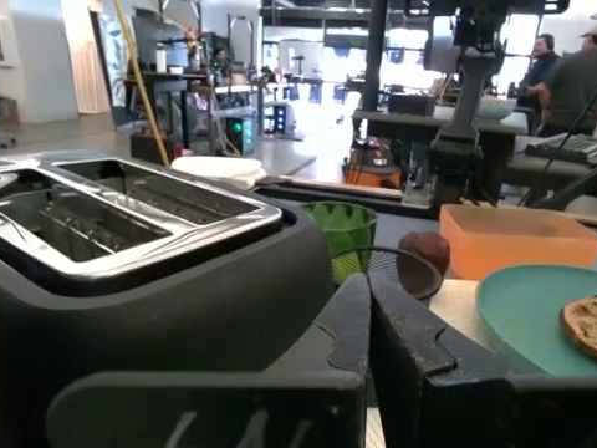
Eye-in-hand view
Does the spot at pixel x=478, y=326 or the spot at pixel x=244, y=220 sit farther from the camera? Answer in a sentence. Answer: That would be the spot at pixel x=478, y=326.
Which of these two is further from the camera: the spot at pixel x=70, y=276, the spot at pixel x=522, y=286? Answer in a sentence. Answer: The spot at pixel x=522, y=286 lies farther out.
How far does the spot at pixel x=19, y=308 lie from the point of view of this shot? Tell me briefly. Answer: Close to 4.6 inches.
